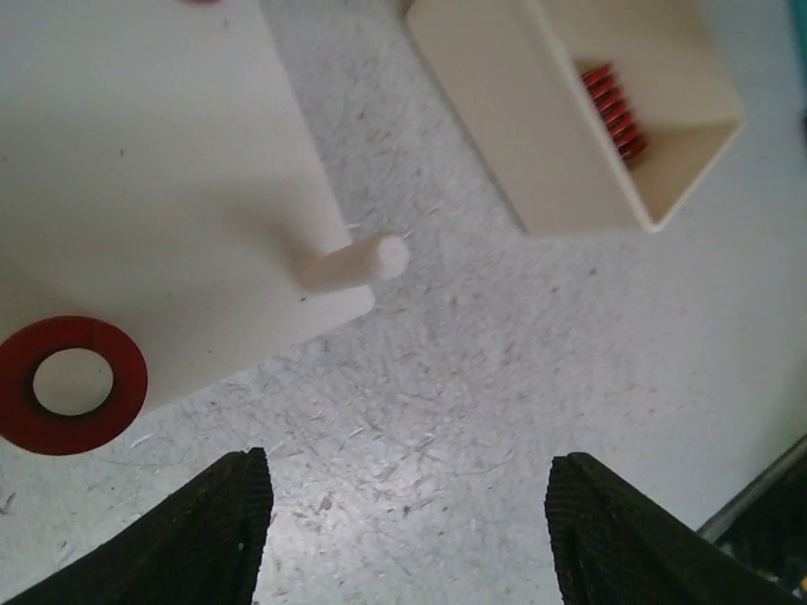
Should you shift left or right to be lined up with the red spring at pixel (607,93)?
Right.
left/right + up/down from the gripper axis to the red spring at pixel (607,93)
107 mm right, 62 mm up.
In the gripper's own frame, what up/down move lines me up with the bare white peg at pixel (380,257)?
26 mm up.
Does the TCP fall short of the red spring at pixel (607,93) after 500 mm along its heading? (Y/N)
N.
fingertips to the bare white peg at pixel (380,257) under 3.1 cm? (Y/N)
N.
